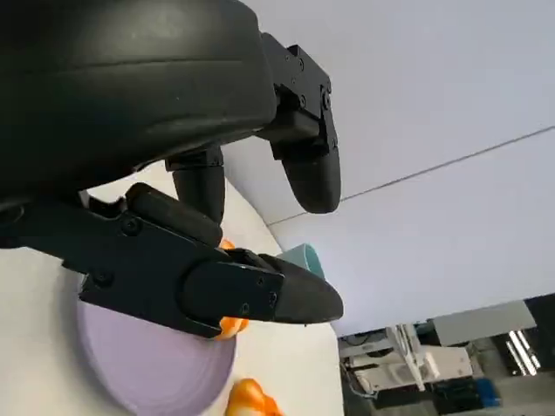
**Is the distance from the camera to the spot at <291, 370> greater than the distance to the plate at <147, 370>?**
Yes.

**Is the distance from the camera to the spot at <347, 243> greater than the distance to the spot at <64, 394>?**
Yes.

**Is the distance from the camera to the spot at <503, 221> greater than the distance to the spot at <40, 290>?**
Yes.

